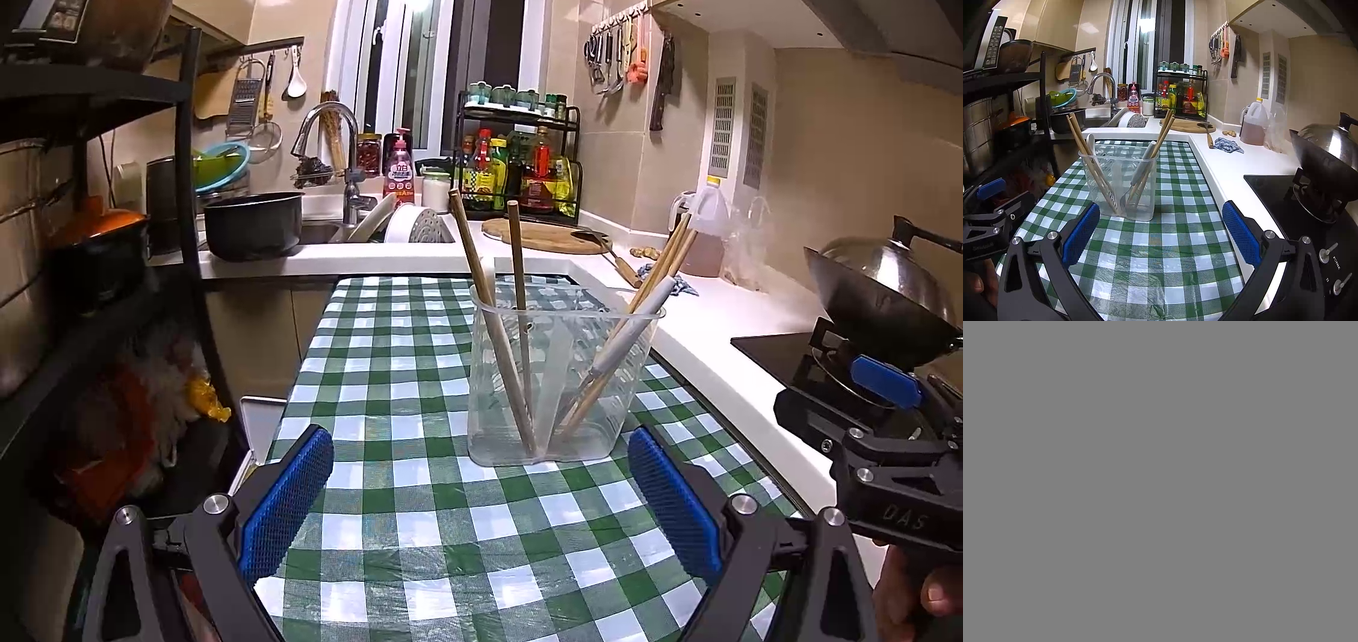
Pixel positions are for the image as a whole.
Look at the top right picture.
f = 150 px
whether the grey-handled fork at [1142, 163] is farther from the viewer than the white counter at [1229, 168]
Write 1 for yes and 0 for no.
0
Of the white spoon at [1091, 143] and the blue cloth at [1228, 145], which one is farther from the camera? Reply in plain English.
Comparing how far the blue cloth at [1228, 145] and the white spoon at [1091, 143] are from the camera, the farther is the blue cloth.
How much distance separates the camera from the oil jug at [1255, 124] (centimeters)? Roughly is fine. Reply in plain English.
Along the camera's viewing axis, the oil jug at [1255, 124] is 64 cm out.
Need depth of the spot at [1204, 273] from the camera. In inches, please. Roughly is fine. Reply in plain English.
The distance from the camera to the spot at [1204, 273] is 8 in.
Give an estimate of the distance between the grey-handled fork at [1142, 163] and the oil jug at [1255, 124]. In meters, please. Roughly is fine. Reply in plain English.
The real-world distance between the grey-handled fork at [1142, 163] and the oil jug at [1255, 124] is approximately 0.66 m.
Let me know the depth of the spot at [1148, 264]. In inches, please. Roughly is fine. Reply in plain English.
The camera sees the spot at [1148, 264] at a depth of 9 in.
